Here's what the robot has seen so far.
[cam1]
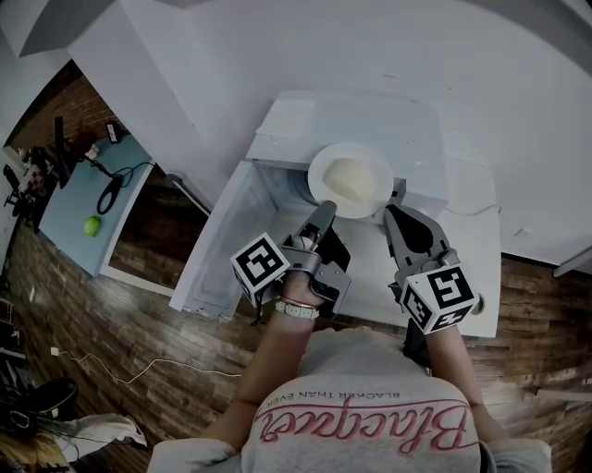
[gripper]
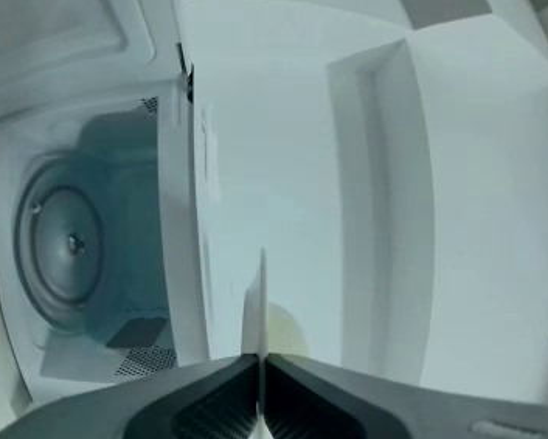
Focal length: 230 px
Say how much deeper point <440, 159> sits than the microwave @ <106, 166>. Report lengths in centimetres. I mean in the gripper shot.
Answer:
8.9 cm
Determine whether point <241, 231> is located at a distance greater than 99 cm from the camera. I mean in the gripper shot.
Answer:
No
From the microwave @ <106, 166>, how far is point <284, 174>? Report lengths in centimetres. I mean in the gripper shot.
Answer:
39.2 cm
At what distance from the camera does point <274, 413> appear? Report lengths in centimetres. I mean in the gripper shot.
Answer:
8.7 cm
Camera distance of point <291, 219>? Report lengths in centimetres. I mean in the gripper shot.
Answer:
57.0 cm
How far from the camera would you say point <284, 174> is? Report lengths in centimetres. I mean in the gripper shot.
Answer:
57.1 cm
